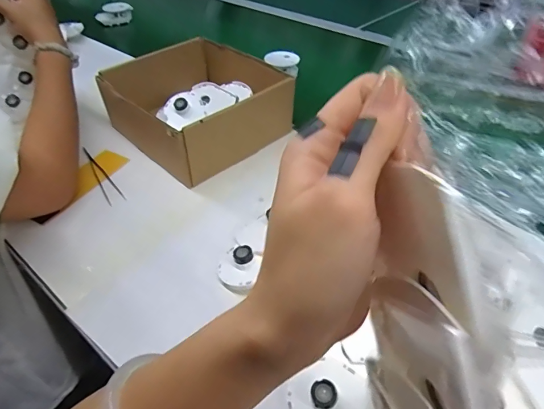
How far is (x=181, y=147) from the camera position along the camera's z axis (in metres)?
0.469

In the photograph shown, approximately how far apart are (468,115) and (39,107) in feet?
1.563

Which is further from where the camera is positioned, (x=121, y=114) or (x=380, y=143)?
(x=121, y=114)

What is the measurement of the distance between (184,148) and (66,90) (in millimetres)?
178

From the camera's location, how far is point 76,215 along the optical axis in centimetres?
47.1

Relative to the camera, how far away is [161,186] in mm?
491

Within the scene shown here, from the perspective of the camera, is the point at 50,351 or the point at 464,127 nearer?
the point at 464,127

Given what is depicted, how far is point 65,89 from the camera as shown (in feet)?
1.627

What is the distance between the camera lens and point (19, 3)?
521 mm

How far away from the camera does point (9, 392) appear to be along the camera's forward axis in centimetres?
51.3

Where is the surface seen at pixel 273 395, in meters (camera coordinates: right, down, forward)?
(0.001, 0.149, 0.324)

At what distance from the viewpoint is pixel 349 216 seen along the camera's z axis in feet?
0.420

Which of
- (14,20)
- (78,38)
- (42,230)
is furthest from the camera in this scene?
(78,38)

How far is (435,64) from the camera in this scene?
134 mm

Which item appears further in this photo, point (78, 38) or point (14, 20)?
point (78, 38)

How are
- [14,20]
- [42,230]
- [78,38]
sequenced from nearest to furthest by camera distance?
[42,230] < [14,20] < [78,38]

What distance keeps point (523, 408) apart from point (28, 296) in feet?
1.692

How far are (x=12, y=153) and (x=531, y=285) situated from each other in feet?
1.257

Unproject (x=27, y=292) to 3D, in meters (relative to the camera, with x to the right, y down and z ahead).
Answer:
(-0.296, 0.106, 0.485)

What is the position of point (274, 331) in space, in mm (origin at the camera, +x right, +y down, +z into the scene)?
(1, 45, 146)

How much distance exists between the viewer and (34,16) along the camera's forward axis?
1.615 ft
